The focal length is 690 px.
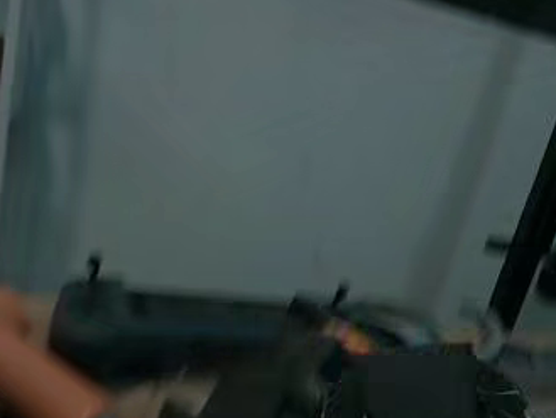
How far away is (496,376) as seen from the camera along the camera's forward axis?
8.7 centimetres

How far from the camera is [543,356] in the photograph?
0.474 meters

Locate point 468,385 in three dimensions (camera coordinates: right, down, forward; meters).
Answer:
(0.025, 0.023, 0.087)

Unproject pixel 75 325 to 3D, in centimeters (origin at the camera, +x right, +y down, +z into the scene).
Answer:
(-10.5, 6.1, 36.5)

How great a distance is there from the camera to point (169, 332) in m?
0.384

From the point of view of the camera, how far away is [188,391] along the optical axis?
0.379 meters

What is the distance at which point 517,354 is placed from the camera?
477 mm

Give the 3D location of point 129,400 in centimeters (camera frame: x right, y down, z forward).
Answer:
(-7.8, 10.0, 36.2)

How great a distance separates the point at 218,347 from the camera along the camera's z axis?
393mm

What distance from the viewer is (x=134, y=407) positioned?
1.170 ft

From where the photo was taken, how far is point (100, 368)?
36.5 centimetres

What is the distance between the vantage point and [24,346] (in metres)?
0.342
